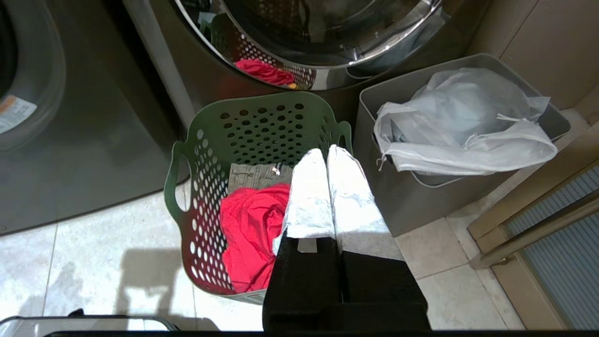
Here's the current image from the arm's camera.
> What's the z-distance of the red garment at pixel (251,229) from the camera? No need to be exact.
Depth: 63 centimetres.
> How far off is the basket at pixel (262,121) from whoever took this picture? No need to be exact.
70 centimetres.
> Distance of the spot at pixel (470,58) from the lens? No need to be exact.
71 centimetres from the camera.
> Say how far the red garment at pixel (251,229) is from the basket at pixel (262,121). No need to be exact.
Best guess: 24 centimetres.
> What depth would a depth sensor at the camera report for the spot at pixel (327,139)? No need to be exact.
Estimated at 67 centimetres.
